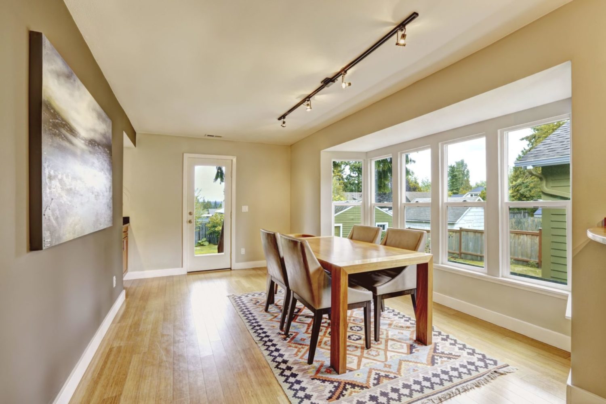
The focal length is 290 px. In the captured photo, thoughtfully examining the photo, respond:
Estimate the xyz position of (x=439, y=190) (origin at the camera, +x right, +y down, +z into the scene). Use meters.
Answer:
(1.66, -0.13, 3.57)

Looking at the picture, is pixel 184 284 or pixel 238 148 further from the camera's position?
pixel 238 148

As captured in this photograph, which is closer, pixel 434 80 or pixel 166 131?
pixel 434 80

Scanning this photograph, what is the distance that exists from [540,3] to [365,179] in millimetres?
3195

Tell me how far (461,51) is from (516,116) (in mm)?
966

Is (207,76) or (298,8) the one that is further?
(207,76)

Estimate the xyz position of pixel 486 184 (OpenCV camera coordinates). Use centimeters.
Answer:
(192, -19, 308)

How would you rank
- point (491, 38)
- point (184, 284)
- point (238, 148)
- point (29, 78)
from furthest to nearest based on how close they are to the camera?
point (238, 148) → point (184, 284) → point (491, 38) → point (29, 78)

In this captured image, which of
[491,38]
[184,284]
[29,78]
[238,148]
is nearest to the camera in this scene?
[29,78]

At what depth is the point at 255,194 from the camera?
5.60 metres

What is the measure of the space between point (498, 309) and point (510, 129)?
5.72 ft

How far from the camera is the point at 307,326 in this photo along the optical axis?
2855mm

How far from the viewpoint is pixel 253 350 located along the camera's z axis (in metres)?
2.41

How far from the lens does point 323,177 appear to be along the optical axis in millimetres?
4719

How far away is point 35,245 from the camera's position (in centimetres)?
137

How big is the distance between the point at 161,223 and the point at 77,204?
3.23 meters

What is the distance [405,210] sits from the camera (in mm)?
4109

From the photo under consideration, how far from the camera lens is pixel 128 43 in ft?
7.11

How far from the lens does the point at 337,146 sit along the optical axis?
14.3 ft

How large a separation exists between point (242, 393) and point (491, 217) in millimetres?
2784

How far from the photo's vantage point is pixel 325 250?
2695 millimetres

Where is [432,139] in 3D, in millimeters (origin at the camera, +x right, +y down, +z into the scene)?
(1604, -771, 3658)

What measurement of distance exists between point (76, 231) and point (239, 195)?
364cm
